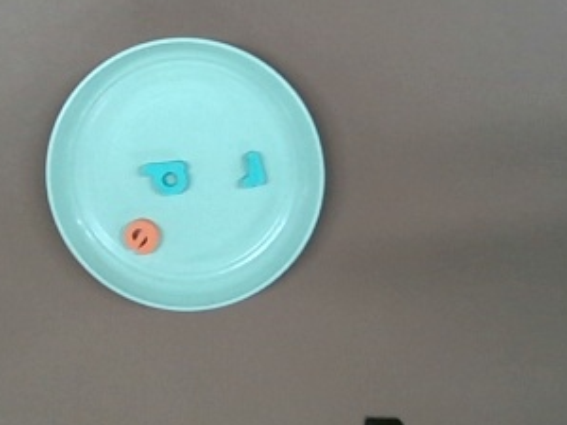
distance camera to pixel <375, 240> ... 564 millimetres
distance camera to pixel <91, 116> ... 517 millimetres
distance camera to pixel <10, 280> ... 554 millimetres
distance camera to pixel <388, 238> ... 564 millimetres
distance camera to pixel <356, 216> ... 558 millimetres
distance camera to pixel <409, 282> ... 574 millimetres
